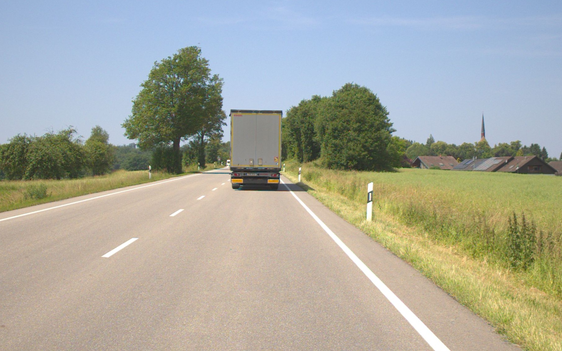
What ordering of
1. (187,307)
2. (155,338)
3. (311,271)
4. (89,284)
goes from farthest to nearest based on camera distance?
(311,271) > (89,284) > (187,307) > (155,338)

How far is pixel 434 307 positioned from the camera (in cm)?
1117

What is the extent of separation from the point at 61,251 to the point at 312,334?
903 centimetres

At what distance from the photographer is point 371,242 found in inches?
781

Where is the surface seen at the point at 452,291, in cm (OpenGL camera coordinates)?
(201, -135, -1250)

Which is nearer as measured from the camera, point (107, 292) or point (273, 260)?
point (107, 292)

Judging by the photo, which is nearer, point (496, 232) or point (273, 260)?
point (273, 260)

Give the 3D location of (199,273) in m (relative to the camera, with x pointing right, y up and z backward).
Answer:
(-1.09, -1.29, -14.18)

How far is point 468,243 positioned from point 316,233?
3181mm

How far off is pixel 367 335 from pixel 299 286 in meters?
3.57

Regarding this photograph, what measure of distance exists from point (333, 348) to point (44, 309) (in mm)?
3592

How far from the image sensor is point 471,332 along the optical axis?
9581 mm

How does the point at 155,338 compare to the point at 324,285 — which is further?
the point at 324,285

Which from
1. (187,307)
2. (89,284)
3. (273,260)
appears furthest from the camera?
(273,260)

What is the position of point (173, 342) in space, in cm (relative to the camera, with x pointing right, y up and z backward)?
(-91, -140, -902)

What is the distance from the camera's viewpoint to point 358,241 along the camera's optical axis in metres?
20.1

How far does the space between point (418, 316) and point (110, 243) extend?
9458mm

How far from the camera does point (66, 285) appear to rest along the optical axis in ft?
42.2

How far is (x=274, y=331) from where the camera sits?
377 inches

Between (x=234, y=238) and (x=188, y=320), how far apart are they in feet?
33.3

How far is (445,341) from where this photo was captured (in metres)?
9.10

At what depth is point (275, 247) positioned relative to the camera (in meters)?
18.5

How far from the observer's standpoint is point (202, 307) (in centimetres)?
1094
